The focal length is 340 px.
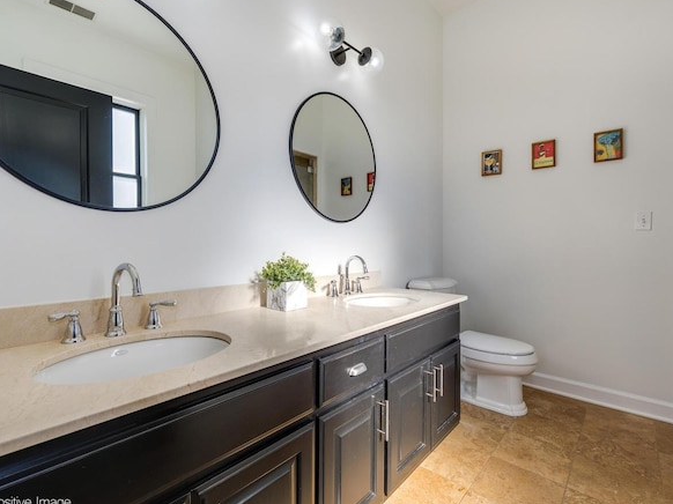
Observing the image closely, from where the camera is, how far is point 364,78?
2091 millimetres

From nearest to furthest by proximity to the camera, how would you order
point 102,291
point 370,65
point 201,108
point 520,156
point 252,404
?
1. point 252,404
2. point 102,291
3. point 201,108
4. point 370,65
5. point 520,156

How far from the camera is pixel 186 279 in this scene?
1260 millimetres

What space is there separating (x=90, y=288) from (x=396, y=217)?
1816mm

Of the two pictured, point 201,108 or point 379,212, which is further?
point 379,212

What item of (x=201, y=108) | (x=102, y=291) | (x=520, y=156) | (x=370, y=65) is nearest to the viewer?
(x=102, y=291)

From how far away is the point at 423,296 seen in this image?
6.03 ft

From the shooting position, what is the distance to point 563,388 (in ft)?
7.77

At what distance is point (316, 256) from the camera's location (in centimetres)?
178

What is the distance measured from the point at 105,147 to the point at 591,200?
2.67 metres

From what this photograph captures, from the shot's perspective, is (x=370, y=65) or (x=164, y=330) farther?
(x=370, y=65)

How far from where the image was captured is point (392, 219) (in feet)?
7.68

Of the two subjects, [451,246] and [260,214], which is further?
[451,246]

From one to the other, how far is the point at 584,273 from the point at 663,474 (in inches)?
44.5

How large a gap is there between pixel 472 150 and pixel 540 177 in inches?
21.8

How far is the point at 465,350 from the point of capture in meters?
2.18

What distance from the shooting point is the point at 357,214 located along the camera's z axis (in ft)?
6.71

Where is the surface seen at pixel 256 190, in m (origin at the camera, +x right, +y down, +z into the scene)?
(-0.36, -0.28, 1.50)

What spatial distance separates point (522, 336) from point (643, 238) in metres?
0.97

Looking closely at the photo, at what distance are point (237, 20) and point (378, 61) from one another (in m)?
0.91

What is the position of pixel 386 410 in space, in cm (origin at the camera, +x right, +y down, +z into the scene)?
(19, 61, 130)

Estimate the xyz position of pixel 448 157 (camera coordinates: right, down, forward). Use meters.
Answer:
(0.95, -0.80, 2.88)

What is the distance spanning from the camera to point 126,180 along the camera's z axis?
1.11 metres
